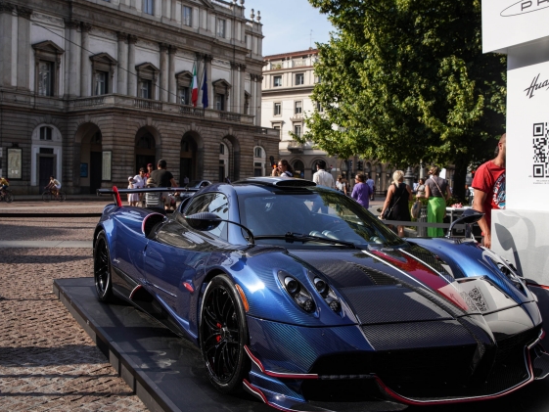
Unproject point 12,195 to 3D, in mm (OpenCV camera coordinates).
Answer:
(-15949, -653, 36348)

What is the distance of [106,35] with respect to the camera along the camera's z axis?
4643 centimetres

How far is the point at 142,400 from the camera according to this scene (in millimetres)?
3639

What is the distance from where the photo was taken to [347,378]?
2794 mm

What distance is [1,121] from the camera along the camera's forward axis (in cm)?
4009

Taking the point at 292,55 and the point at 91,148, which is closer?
the point at 91,148

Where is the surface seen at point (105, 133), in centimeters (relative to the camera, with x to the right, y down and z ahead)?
(-1199, -513, 4221)

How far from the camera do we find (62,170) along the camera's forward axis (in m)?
44.1

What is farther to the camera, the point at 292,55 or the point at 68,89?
the point at 292,55

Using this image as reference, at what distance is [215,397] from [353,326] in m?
0.99

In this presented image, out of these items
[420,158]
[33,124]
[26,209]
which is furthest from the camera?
[33,124]

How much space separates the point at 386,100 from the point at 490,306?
16.5 metres

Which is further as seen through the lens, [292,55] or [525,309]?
[292,55]

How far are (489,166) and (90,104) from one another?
40606 millimetres

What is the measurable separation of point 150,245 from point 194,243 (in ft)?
2.62

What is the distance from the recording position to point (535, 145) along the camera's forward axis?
470 centimetres

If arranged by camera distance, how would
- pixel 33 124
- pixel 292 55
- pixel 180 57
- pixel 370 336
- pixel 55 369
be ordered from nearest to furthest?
pixel 370 336 < pixel 55 369 < pixel 33 124 < pixel 180 57 < pixel 292 55

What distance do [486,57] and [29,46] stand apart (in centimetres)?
3370

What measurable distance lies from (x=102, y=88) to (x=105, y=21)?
202 inches

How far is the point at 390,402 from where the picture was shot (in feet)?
9.19

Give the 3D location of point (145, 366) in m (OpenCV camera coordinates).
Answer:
(-0.84, 1.04, 3.88)

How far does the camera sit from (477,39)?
57.5 ft

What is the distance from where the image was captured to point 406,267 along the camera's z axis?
348 cm
